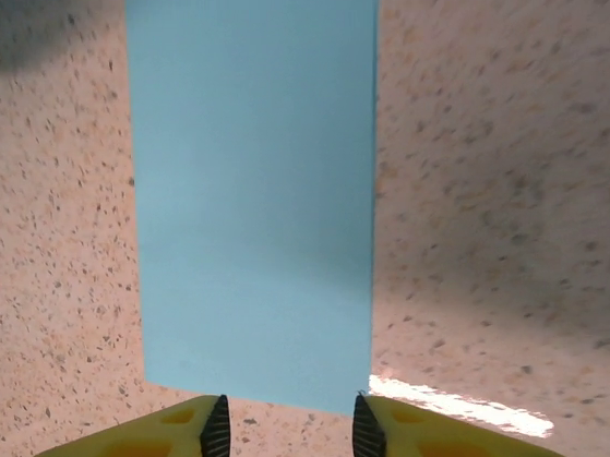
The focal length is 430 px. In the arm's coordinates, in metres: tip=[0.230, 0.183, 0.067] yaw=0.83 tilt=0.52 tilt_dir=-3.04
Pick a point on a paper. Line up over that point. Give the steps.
Paper: at (253, 84)
Spot straight below the gripper: (360, 337)
Offset right in the image ≈ -0.038 m
Offset up in the image ≈ 0.089 m
Image right, in the arm's axes = (cos(yaw), sin(yaw)) = (cos(0.83), sin(0.83)) = (0.675, 0.738)
Image up, in the arm's axes = (-sin(yaw), cos(yaw)) = (-0.738, 0.675)
Move = offset right · image right + offset up · image up = -0.038 · (0.675, 0.738) + 0.089 · (-0.738, 0.675) = (-0.091, 0.032) m
New position = tip + move = (0.230, 0.183) + (-0.091, 0.032) = (0.139, 0.215) m
Distance to move = √((-0.091)² + 0.032²) = 0.096 m
Lined up to begin with (within 0.02 m)? 0.096 ≥ 0.02, so no
